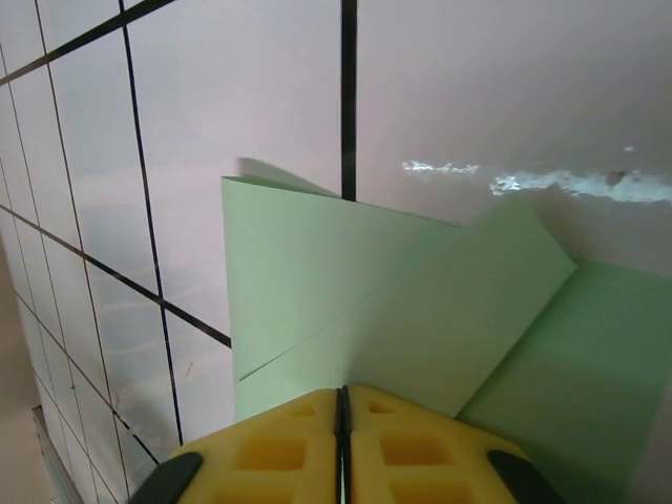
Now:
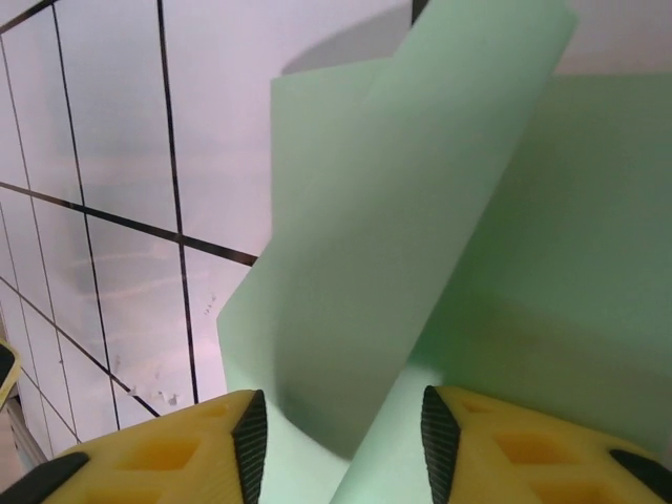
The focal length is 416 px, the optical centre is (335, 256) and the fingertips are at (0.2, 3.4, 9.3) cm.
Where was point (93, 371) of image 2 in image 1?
[99, 403]
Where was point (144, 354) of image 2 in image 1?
[138, 397]
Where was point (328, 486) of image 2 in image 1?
out of view
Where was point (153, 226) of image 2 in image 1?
[141, 286]
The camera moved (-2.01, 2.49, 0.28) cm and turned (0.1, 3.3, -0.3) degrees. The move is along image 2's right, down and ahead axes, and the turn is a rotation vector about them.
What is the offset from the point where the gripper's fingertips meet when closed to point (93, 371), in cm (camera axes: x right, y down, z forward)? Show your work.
Same point in image 1: (99, 403)
Lens distortion: small
With the camera's turn undone = (99, 403) rotated by (-0.1, -3.3, 0.3) degrees = (65, 408)
Disparity in y = 408 - 371 = 37 px
Pixels from centre = 408 - 256 = 152 px
Depth = (focal length · move down - pixels from centre · move ahead) / disparity = (416 · 2.49 - 152 · 0.28) / 37 = (1035.84 - 42.56) / 37 = 993.28 / 37 = 26.8 cm
Right of the camera ≈ -15.7 cm
Down from the camera ≈ 7.5 cm
From the fingertips = (right, down, depth) - fingertips = (-15.7, 7.5, 26.8) - (0.2, 3.4, 9.3) = (-15.9, 4.1, 17.5) cm
Between the fingers? no
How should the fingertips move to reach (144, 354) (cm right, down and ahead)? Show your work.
Same point in image 1: (138, 397)
Lens distortion: small
With the camera's turn undone = (138, 397) rotated by (-0.1, -3.3, 0.3) degrees = (107, 401)
Disparity in y = 401 - 354 = 47 px
Pixels from centre = 401 - 256 = 145 px
Depth = (focal length · move down - pixels from centre · move ahead) / disparity = (416 · 2.49 - 145 · 0.28) / 47 = (1035.84 - 40.6) / 47 = 995.24 / 47 = 21.2 cm
Right of the camera = (x - centre x) · depth / focal length = (144 - 335) · 21.2 / 416 = -9.7 cm
Down from the camera = (y - centre y) · depth / focal length = (354 - 256) · 21.2 / 416 = 5.0 cm
From the fingertips = (right, down, depth) - fingertips = (-9.7, 5.0, 21.2) - (0.2, 3.4, 9.3) = (-9.9, 1.6, 11.9) cm
Between the fingers? no
